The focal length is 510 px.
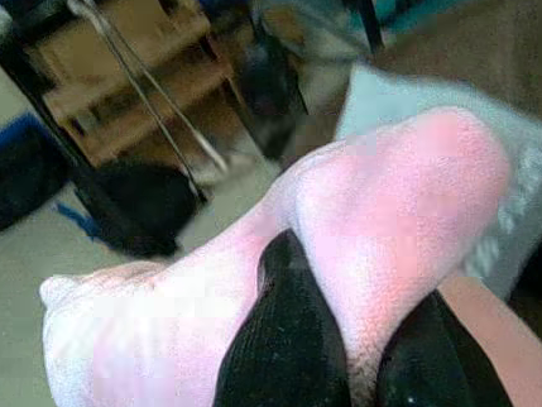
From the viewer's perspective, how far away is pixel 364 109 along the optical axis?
561mm

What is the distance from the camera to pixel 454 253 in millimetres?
69

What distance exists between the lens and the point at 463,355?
0.200 ft

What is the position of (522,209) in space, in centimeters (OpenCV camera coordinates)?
(23.4, 0.5, 46.4)

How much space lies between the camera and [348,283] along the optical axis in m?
0.065

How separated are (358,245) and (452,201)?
15mm

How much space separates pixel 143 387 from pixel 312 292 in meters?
0.073

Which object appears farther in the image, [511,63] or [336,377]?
[511,63]

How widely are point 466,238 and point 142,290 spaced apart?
100 millimetres

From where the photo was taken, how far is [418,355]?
6.1 centimetres

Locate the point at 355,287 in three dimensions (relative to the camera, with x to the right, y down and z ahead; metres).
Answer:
(0.011, 0.011, 0.064)

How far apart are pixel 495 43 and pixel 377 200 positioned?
579mm

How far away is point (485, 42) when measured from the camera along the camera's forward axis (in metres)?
0.573

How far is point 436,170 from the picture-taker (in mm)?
70

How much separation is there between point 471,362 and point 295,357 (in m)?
0.022

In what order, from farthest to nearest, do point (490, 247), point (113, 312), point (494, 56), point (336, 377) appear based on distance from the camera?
1. point (494, 56)
2. point (490, 247)
3. point (113, 312)
4. point (336, 377)

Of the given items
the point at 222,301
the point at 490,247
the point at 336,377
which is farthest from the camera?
the point at 490,247

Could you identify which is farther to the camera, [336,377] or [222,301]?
[222,301]

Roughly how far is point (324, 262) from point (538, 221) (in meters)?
0.469

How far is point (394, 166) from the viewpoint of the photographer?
7.2 cm

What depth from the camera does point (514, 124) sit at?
471 millimetres

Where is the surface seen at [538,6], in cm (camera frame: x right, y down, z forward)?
(28.9, -21.2, 53.9)

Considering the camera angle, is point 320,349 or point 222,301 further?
point 222,301
